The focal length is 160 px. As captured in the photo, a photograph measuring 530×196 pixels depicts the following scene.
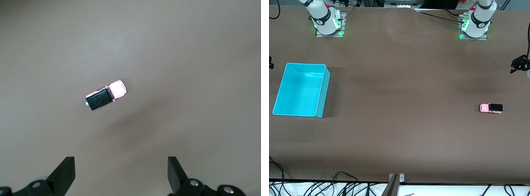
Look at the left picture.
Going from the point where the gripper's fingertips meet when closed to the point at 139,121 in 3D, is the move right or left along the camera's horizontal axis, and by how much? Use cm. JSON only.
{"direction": "right", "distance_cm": 3.5}

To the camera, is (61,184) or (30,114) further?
(30,114)

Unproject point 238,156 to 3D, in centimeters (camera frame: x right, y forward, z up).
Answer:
(40.2, 58.8, -21.1)

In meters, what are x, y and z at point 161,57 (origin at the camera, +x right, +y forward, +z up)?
(0.097, 0.505, 0.134)

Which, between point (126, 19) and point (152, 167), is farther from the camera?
point (152, 167)

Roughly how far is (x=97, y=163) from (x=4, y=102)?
0.367m

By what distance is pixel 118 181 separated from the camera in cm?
58.1

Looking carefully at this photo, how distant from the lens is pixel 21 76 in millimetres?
493

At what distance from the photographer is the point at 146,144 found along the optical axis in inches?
22.01

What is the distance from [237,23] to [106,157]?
0.620 metres

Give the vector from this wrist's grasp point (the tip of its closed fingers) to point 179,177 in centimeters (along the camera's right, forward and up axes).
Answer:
(4.5, -5.1, 0.6)

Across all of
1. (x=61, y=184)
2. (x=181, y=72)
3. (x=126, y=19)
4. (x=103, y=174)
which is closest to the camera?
(x=61, y=184)

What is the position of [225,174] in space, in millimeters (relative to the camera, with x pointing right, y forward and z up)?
(359, 600, -286)

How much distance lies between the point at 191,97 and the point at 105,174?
1.342 ft

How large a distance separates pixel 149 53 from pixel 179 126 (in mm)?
268

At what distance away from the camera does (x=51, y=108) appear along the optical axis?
0.518 meters

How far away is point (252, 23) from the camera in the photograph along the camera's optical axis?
0.499 m

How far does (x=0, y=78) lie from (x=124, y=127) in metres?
0.425

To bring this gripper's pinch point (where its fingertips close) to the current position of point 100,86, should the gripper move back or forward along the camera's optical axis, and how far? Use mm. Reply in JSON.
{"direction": "forward", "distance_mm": 350}

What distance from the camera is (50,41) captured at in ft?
1.571

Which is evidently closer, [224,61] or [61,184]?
[61,184]

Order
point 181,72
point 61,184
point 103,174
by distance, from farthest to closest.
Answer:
point 103,174
point 181,72
point 61,184

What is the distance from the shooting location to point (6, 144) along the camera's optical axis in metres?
0.533

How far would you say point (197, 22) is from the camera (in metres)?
0.490

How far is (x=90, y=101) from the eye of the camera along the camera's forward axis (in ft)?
1.573

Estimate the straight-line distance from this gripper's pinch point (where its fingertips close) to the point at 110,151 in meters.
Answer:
0.417

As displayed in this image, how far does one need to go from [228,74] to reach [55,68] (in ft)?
1.855
